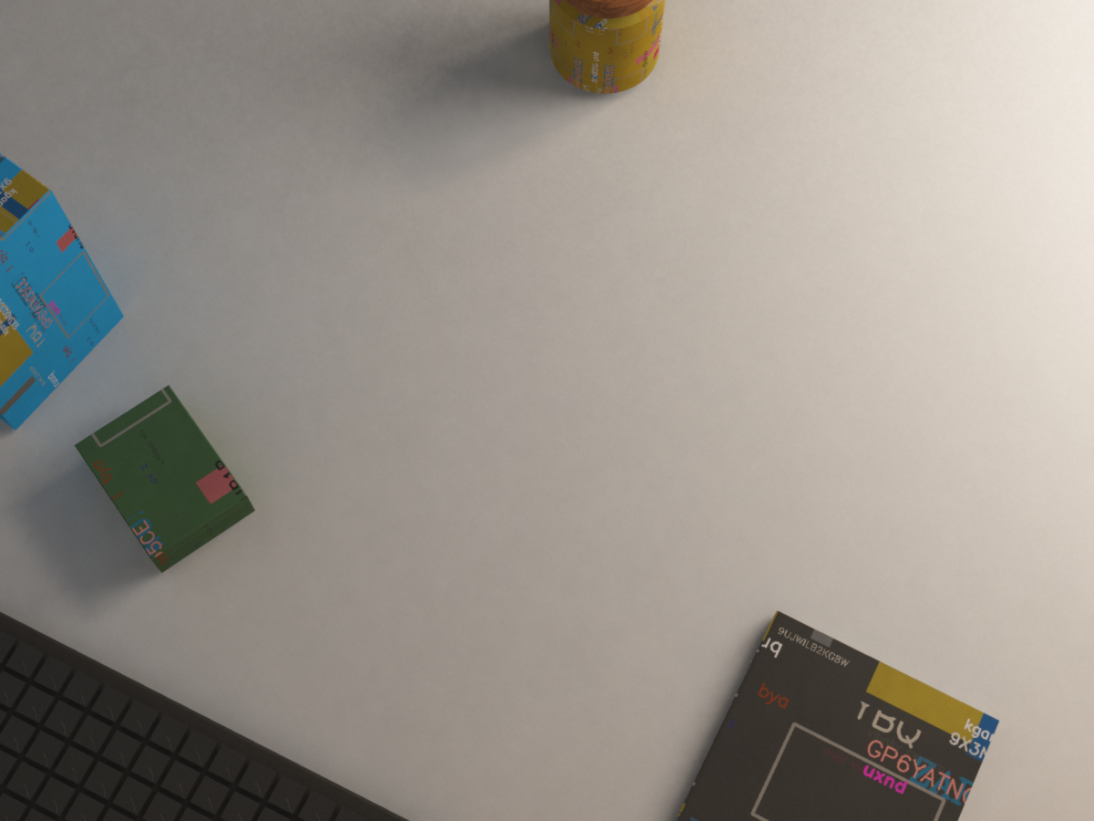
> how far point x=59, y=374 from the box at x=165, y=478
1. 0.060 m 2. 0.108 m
2. 0.108 m
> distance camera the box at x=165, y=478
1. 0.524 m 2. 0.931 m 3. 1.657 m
2. 0.931 m
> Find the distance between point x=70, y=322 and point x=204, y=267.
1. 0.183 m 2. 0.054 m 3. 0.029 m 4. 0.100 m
4. 0.100 m
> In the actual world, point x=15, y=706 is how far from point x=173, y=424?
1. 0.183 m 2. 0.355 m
1. 0.183 m
